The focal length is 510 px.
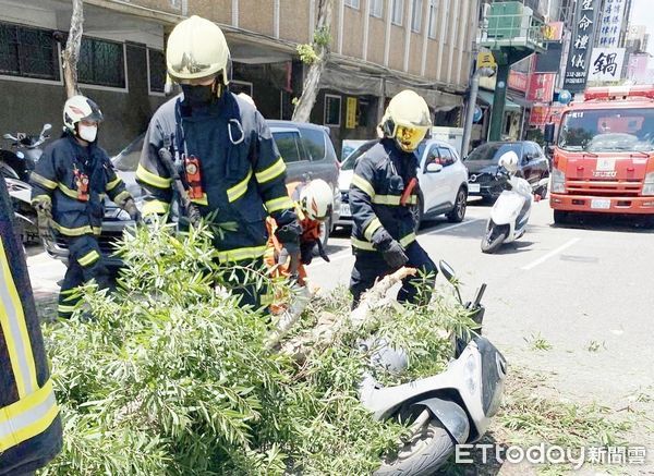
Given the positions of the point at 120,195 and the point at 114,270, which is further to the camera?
the point at 114,270

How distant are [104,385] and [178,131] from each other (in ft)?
4.19

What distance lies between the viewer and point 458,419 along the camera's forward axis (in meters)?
2.18

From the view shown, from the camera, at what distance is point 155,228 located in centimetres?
193

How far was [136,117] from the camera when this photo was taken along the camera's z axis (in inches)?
446

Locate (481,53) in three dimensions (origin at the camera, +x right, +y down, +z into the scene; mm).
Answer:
(6118, -7306, 20359)

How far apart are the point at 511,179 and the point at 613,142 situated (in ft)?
10.0

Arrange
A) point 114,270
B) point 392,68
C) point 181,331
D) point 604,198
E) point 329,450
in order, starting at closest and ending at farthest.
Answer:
point 181,331, point 329,450, point 114,270, point 604,198, point 392,68

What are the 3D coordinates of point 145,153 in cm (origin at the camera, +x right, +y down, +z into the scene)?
(-91, -43, 258)

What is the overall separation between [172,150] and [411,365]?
5.05ft

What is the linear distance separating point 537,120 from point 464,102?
12008 millimetres

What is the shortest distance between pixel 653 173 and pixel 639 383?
669cm

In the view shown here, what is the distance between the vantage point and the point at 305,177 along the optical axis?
277 inches

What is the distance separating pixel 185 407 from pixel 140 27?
32.5 feet

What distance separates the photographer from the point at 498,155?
13.5 meters

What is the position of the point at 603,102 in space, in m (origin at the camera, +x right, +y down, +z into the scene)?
(5.37, -2.63, 9.98)

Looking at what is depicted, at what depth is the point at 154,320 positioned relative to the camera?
1639 millimetres

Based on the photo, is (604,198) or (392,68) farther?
(392,68)

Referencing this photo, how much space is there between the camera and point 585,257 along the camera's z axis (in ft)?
24.6

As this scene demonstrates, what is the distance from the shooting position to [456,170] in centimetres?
999

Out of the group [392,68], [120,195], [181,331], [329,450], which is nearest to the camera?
[181,331]

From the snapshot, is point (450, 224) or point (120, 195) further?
point (450, 224)

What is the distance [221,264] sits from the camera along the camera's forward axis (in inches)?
94.9
